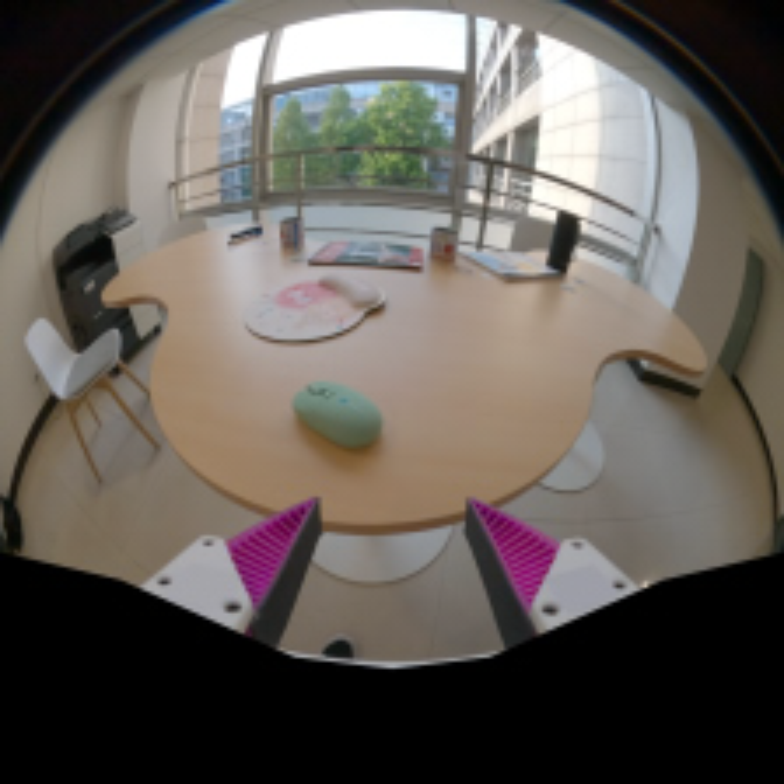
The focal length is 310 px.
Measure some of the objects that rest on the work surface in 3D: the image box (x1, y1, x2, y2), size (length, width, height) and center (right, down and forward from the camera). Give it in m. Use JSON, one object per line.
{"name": "green computer mouse", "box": [294, 382, 382, 448], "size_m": [0.092, 0.048, 0.034], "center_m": [-0.056, 0.025, 0.304]}

